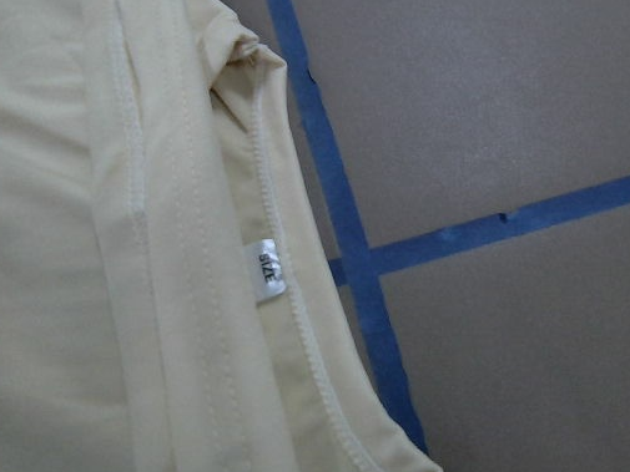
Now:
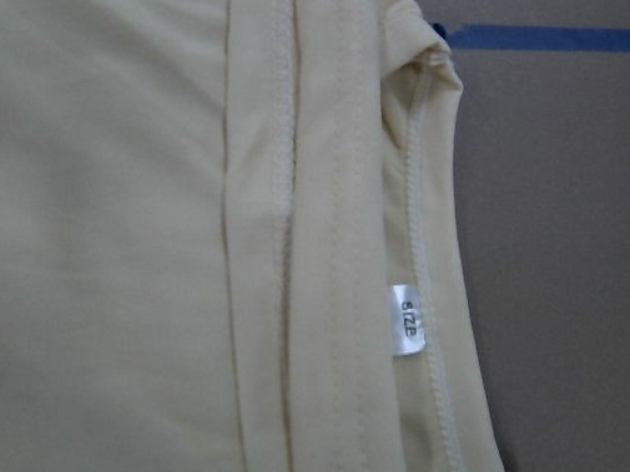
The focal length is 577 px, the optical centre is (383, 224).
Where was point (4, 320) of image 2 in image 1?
out of view
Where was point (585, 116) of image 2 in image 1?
out of view
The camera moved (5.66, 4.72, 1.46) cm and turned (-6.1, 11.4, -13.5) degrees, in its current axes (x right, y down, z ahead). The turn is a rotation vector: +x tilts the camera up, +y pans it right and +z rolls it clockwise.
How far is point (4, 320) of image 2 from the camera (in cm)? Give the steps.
Same point in image 1: out of view, so can't triangulate
Depth by eye ≈ 14.0 cm
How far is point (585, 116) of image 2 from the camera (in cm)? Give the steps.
Same point in image 1: out of view, so can't triangulate
Depth by eye ≈ 21.1 cm
